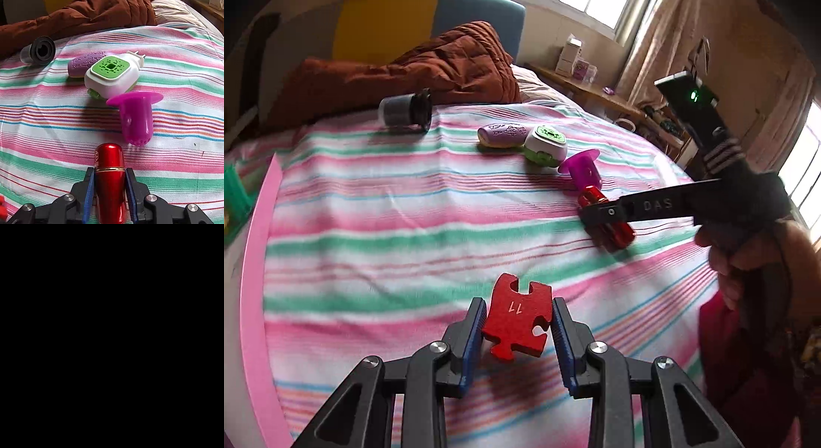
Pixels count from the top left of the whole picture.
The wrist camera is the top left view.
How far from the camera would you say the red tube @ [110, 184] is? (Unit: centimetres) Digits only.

9.4

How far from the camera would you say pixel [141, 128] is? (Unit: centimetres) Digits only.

11.9

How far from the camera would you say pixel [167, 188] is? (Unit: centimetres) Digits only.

10.7

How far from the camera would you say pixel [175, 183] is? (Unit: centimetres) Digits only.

10.9

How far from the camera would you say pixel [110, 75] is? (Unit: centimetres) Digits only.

13.9

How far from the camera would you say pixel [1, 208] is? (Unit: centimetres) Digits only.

9.1

